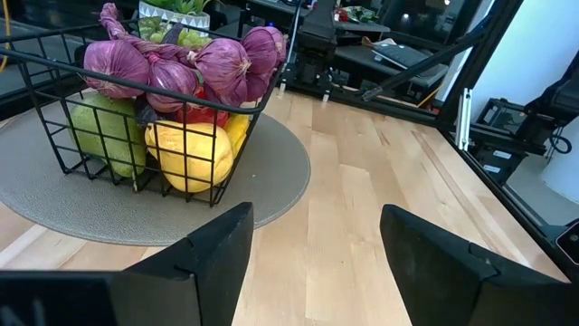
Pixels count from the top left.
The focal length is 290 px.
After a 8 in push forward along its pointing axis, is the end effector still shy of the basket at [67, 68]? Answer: No
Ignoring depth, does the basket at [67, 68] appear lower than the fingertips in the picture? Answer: No
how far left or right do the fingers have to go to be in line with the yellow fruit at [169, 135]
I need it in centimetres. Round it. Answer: 13 cm left
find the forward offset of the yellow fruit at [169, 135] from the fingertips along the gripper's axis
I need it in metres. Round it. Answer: Roughly 0.18 m
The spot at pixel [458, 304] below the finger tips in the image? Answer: Yes
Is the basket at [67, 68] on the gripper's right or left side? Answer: Left
